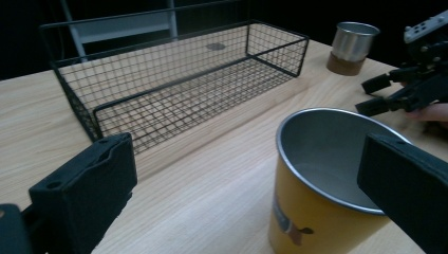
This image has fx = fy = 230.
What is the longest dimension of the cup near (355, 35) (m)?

About 0.112m, I think.

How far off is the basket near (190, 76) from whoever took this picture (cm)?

Estimated at 26.9cm.

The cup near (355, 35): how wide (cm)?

6.8cm or so.

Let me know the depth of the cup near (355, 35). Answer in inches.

The depth is 16.5in.

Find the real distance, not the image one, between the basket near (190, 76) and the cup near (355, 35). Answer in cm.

Estimated: 33.7cm.

